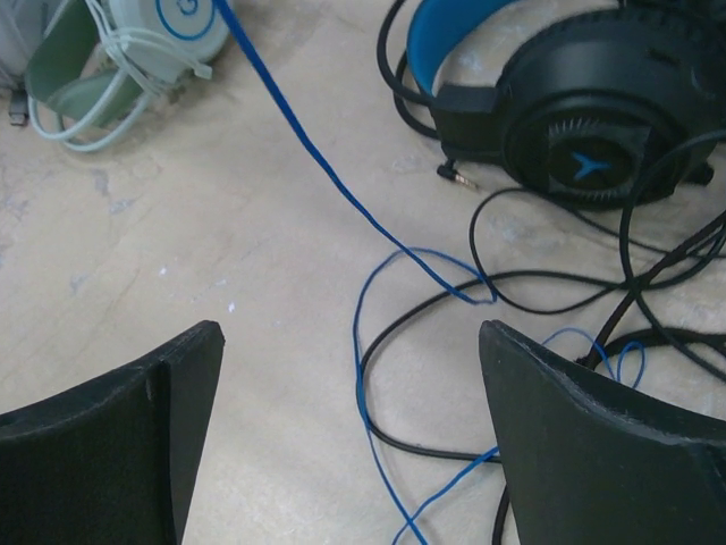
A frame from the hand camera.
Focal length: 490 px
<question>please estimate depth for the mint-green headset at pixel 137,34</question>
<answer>0.362 m</answer>
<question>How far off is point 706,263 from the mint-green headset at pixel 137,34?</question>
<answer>0.395 m</answer>
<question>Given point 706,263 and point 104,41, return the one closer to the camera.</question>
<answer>point 706,263</answer>
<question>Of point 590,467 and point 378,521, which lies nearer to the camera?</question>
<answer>point 590,467</answer>
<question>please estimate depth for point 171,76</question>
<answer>0.398 m</answer>
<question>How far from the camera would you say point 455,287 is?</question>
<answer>0.284 m</answer>
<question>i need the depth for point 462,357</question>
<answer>0.269 m</answer>
